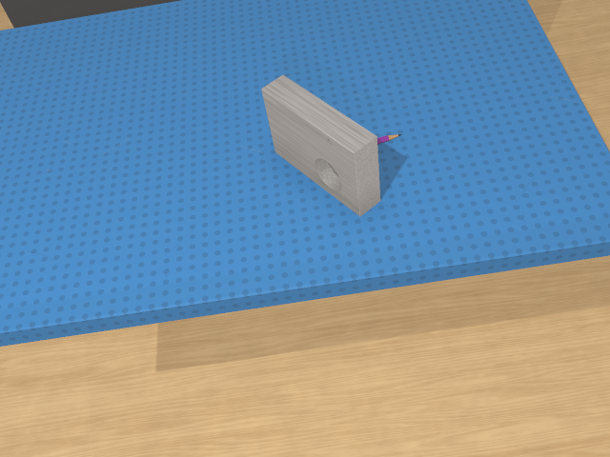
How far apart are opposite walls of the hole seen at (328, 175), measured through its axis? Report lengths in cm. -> 5 centimeters.
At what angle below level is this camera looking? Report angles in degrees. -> 51 deg.
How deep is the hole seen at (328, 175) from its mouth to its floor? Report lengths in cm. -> 2 centimeters.
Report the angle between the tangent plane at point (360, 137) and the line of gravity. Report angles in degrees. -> 90 deg.
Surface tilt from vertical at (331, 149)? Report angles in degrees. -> 0 deg.
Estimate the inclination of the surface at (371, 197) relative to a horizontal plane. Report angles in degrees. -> 90 deg.
